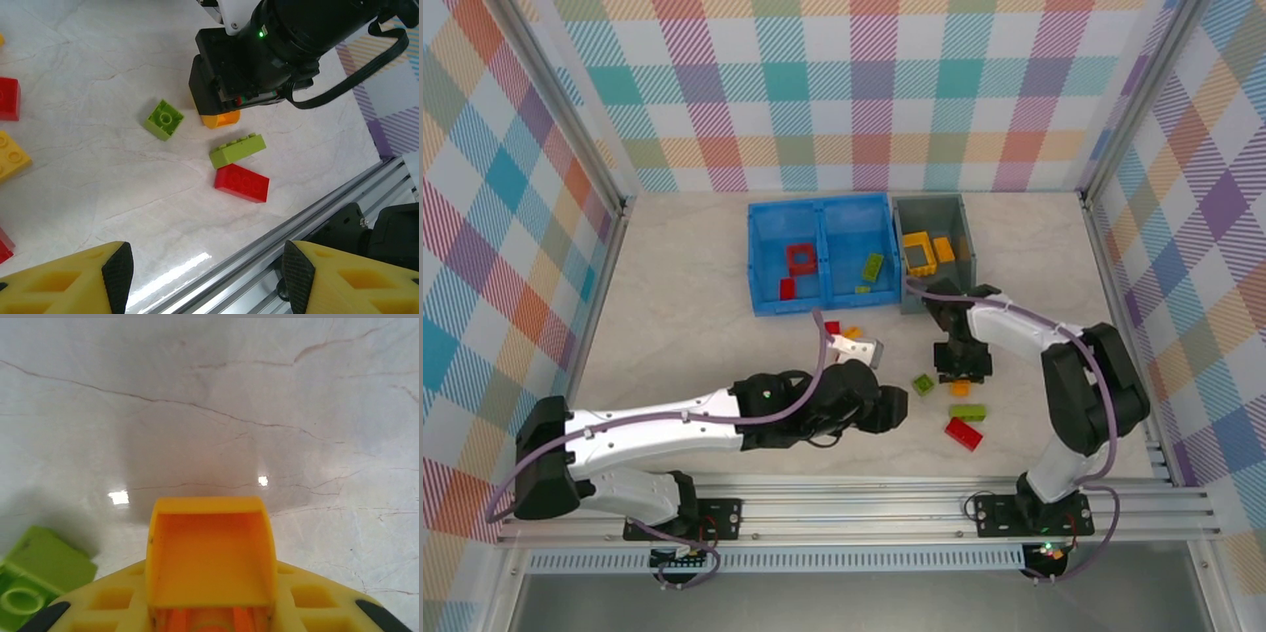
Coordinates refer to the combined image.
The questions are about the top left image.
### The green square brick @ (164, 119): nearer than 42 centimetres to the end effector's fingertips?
Yes

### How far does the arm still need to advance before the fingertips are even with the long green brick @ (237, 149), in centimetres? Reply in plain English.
Around 20.3 centimetres to go.

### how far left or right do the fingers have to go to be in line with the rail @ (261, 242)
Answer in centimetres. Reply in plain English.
7.1 centimetres right or so.

